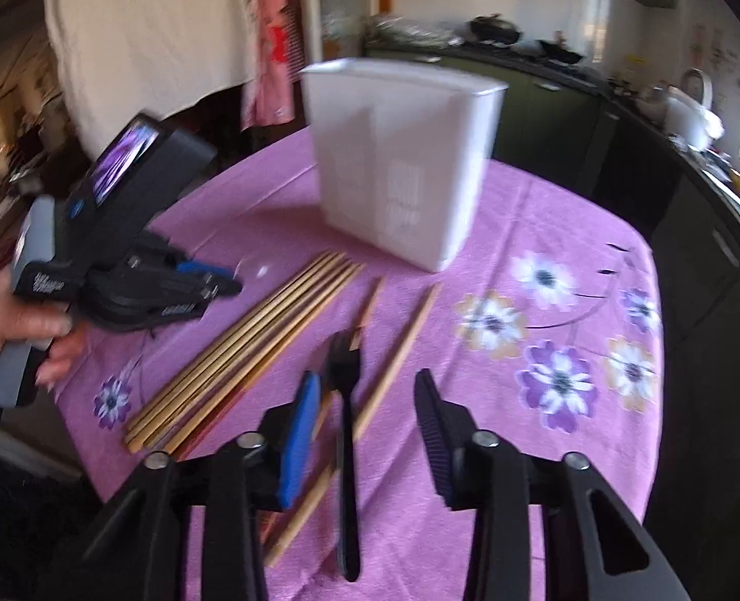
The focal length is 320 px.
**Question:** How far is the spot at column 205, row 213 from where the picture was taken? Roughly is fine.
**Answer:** 336 millimetres

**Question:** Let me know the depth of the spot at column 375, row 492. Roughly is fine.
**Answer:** 159 millimetres

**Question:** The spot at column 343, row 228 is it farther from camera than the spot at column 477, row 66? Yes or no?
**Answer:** no

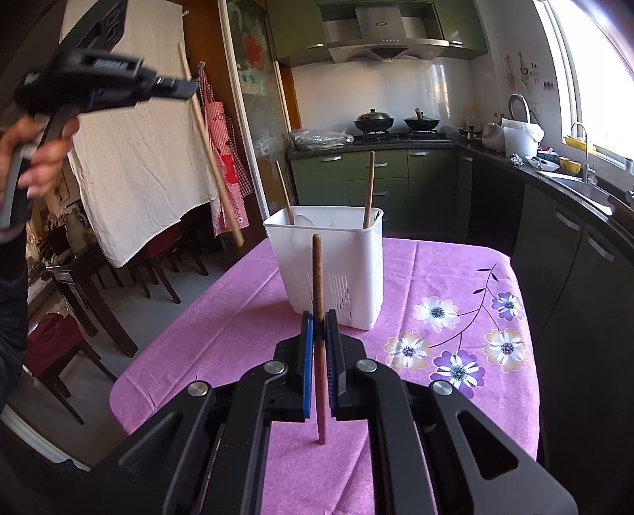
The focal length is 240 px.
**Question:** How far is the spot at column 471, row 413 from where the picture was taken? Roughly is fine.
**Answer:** 49 millimetres

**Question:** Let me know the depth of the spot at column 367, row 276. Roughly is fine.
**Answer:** 272 millimetres

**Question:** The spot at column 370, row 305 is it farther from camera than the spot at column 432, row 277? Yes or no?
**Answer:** no

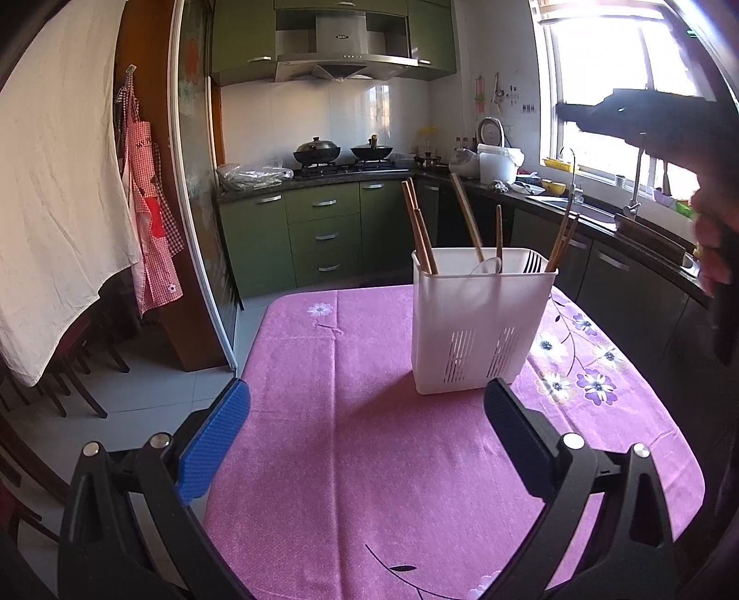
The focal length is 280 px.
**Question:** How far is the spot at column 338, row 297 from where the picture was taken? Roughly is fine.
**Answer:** 518 millimetres

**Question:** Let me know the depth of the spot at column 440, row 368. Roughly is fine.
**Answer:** 290 millimetres

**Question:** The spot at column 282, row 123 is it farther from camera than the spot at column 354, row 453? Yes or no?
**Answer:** yes

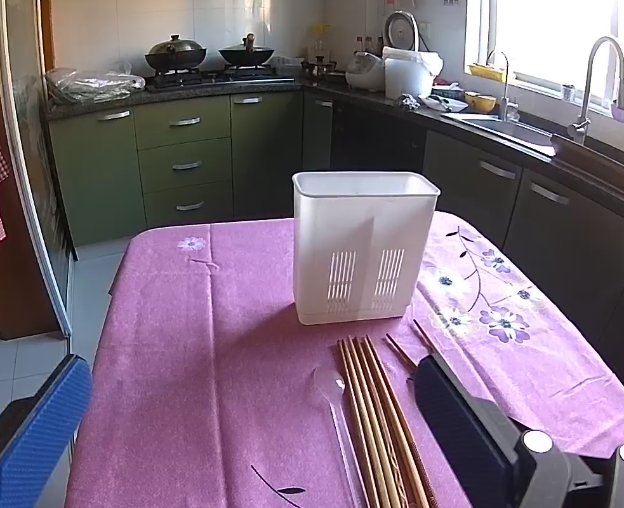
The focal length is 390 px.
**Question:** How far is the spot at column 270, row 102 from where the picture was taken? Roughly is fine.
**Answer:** 1848 millimetres

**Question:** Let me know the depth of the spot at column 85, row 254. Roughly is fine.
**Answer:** 1778 millimetres

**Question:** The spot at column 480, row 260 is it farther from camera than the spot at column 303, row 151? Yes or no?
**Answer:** no

